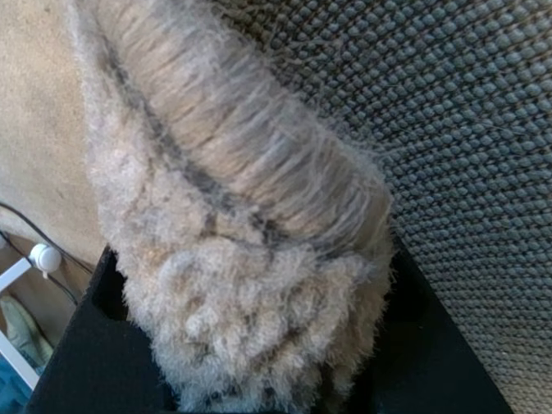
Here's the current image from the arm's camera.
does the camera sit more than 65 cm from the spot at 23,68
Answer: no
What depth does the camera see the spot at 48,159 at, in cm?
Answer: about 60.4 cm
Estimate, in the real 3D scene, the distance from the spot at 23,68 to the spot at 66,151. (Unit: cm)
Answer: about 10.2 cm
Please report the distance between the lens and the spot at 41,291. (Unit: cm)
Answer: about 107.5 cm
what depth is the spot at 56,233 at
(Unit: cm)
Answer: about 75.3 cm
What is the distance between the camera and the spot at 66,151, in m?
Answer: about 0.561 m
